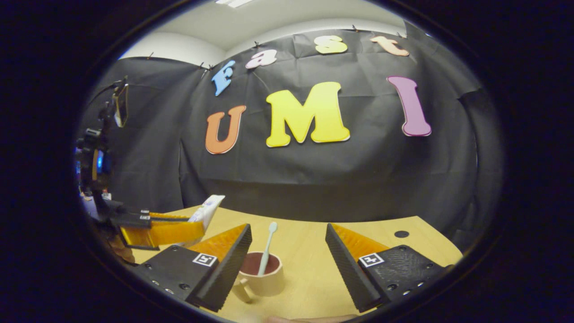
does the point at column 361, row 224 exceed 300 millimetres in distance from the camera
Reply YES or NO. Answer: YES
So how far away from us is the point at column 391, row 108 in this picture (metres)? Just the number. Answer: 0.391
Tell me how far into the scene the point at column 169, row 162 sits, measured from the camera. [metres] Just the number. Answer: 0.750
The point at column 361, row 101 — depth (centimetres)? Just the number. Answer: 44.9
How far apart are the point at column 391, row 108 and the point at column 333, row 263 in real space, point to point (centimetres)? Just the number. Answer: 58.5
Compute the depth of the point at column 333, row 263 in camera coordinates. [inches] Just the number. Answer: 9.8
